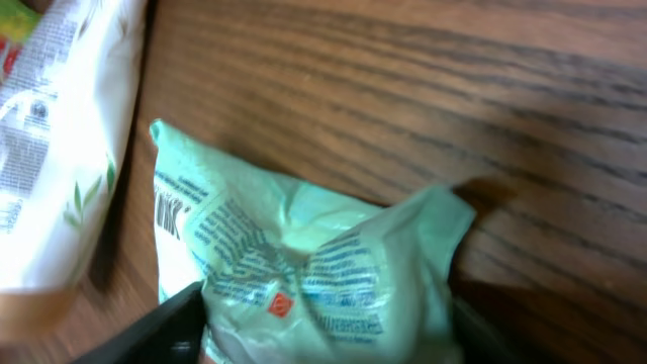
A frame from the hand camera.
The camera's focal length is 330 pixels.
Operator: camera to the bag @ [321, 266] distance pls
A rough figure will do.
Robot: 3 inches
